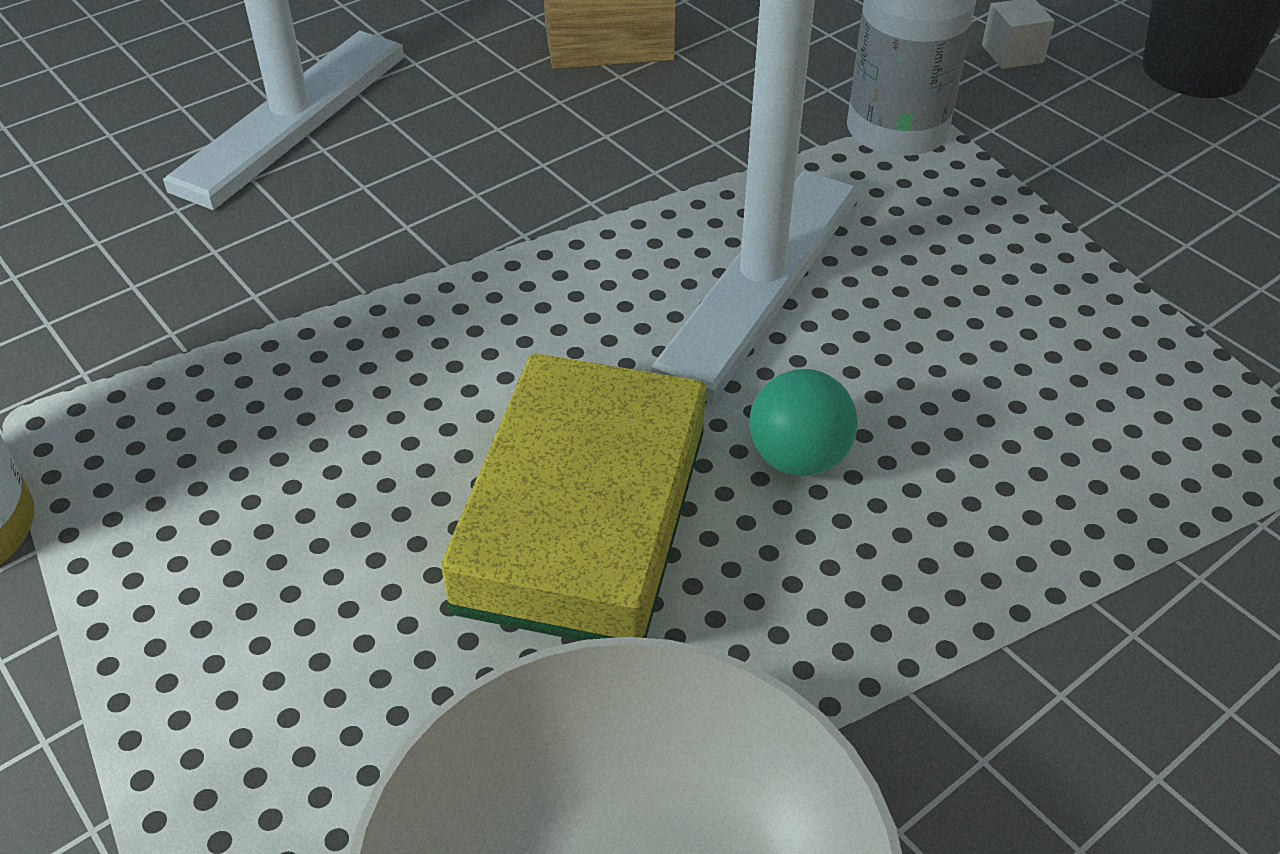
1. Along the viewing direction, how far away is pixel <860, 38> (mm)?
661
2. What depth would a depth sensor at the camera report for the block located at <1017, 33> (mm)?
726
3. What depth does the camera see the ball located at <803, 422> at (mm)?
502
